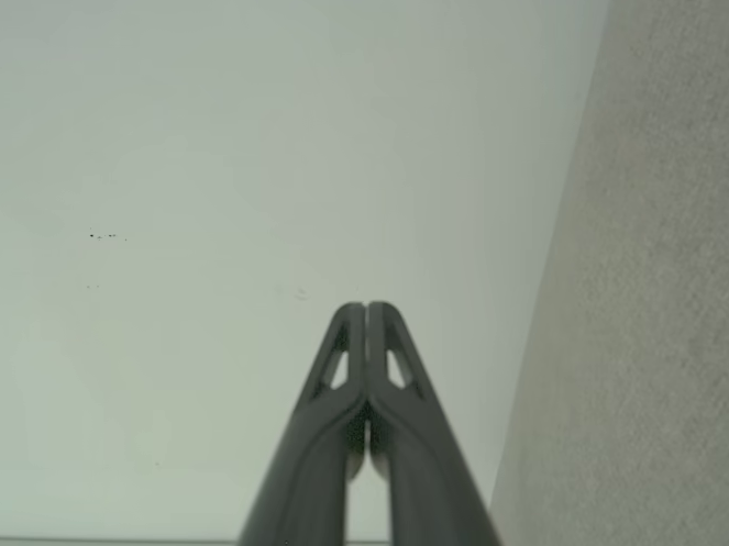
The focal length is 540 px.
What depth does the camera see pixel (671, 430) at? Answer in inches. 8.9 in.
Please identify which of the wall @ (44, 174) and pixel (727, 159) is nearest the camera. Pixel (727, 159).
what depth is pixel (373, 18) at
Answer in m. 0.539 m.
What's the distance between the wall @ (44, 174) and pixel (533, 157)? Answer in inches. 22.1 in.
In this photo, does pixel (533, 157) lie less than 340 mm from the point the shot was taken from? Nope.
